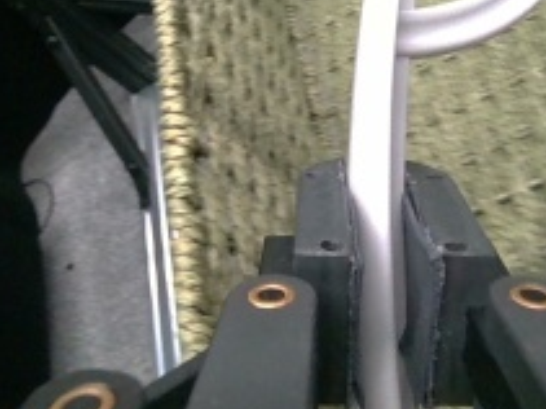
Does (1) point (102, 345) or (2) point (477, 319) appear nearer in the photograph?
(2) point (477, 319)

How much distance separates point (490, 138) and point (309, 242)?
0.164 metres

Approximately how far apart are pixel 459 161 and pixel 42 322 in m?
1.005

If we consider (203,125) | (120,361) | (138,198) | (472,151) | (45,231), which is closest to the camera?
(203,125)

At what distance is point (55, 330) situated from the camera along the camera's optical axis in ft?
3.654

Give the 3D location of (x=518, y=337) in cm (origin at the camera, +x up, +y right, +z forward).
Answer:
(-1.6, 2.9, 6.4)

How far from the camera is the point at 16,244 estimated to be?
3.532ft

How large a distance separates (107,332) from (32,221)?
27.7cm

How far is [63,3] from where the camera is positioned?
111.0cm

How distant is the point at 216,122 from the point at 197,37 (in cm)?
3.4

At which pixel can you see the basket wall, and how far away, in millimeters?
[226,71], 190 millimeters

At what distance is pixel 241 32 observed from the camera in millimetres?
223

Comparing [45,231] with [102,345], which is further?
[45,231]

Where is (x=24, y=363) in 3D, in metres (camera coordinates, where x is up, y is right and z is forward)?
(-0.268, -0.418, 0.994)

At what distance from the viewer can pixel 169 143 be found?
0.477ft

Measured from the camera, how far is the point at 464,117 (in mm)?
230

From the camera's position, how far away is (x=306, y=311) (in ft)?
0.234

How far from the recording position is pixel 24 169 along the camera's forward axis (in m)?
1.317
